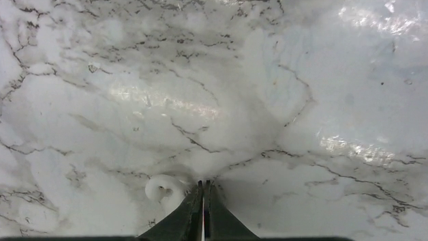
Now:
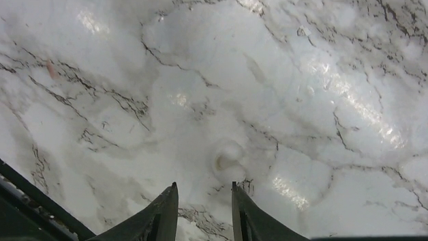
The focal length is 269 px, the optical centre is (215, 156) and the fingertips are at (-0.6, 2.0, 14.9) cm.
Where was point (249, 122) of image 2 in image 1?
[114, 169]
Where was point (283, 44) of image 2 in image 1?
[87, 87]
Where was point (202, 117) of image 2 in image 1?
[80, 182]
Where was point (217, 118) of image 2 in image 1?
[90, 178]
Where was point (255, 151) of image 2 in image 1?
[136, 193]
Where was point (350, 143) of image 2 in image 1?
[211, 145]
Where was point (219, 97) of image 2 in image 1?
[78, 160]
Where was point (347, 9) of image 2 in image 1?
[111, 23]
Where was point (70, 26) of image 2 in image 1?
out of view
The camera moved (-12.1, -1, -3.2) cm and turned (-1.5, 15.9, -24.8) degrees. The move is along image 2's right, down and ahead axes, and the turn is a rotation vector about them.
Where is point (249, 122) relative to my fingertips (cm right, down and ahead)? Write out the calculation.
Match in image 1: (114, 169)
Lens distortion: small
Without the rotation = (114, 169) rotated by (1.5, -15.9, 24.8) degrees = (25, 95)
Parallax in x = 25 − 249 = -224 px
Pixels from centre = 25 − 215 = -190 px
Depth = (focal length × move right − pixels from centre × move ahead) / parallax = (269 × (-12.1) − (-190) × (-3.2)) / (-224) = (-3254.9 − 608) / (-224) = -3862.9 / (-224) = 17.2 cm
Right of the camera = (x − centre x) × depth / focal length = (249 − 215) × 17.2 / 269 = 2.2 cm
Down from the camera = (y − centre y) × depth / focal length = (122 − 156) × 17.2 / 269 = -2.2 cm
Offset = (right, down, depth) − fingertips = (2.2, -2.2, 17.2) − (-0.6, 2.0, 14.9) = (2.8, -4.2, 2.3) cm
Would closing now pinch that exact spot? no
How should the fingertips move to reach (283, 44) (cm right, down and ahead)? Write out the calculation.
Match in image 1: (87, 87)
Lens distortion: small
Without the rotation = (87, 87) rotated by (1.5, -15.9, 24.8) degrees = (34, -8)
Parallax in x = 34 − 283 = -249 px
Pixels from centre = 34 − 215 = -181 px
Depth = (focal length × move right − pixels from centre × move ahead) / parallax = (269 × (-12.1) − (-181) × (-3.2)) / (-249) = (-3254.9 − 579.2) / (-249) = -3834.1 / (-249) = 15.4 cm
Right of the camera = (x − centre x) × depth / focal length = (283 − 215) × 15.4 / 269 = 3.9 cm
Down from the camera = (y − centre y) × depth / focal length = (44 − 156) × 15.4 / 269 = -6.4 cm
Offset = (right, down, depth) − fingertips = (3.9, -6.4, 15.4) − (-0.6, 2.0, 14.9) = (4.5, -8.4, 0.5) cm
Would closing now pinch that exact spot? no
